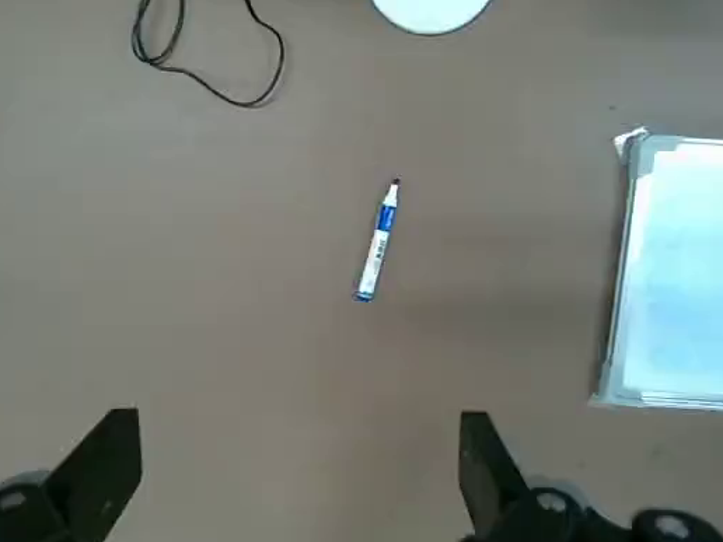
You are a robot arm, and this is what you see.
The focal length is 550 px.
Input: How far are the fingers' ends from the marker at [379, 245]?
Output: Roughly 43.7 cm.
